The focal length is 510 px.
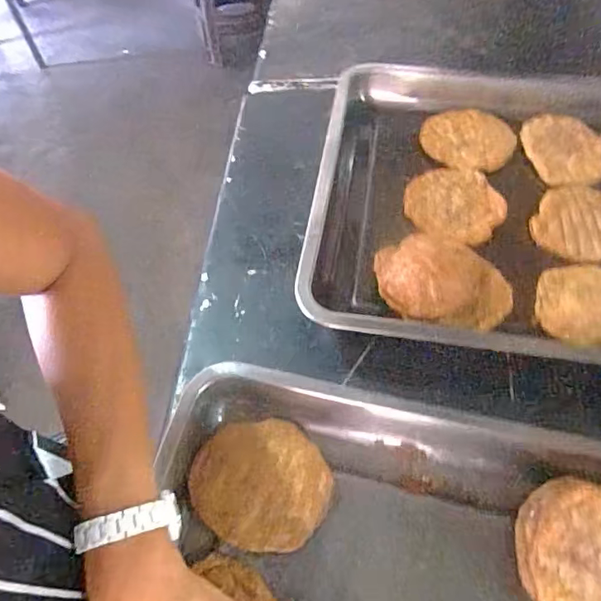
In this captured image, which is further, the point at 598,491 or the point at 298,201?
the point at 298,201

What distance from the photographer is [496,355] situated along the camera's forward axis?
446mm

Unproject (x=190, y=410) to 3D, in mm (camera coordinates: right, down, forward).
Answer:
(-89, 89, 408)

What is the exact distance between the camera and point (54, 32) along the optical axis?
231.3 centimetres

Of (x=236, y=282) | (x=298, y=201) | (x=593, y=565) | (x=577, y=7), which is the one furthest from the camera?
(x=577, y=7)

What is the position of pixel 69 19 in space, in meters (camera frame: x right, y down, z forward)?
(-1.083, -1.321, 2.375)

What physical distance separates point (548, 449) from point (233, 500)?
0.240 m

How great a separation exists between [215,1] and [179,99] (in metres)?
0.425

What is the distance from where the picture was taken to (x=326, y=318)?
43.8 cm

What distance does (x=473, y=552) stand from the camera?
1.223 ft

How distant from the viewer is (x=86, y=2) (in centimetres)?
242.3

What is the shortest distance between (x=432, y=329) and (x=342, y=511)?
0.164 meters

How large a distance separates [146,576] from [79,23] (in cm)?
266.0

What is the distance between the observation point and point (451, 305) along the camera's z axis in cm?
45.6

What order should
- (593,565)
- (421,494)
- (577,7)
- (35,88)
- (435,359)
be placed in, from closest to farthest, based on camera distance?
(593,565)
(421,494)
(435,359)
(577,7)
(35,88)

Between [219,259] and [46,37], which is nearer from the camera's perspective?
[219,259]

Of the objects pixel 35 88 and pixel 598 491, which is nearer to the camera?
pixel 598 491

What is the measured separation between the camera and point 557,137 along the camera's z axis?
0.592 meters

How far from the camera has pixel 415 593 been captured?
362 mm

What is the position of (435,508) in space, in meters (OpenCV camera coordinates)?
(0.104, 0.161, 0.391)

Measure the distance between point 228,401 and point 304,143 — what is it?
14.66 inches

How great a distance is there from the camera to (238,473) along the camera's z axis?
0.398m

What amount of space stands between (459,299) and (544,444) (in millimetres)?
140
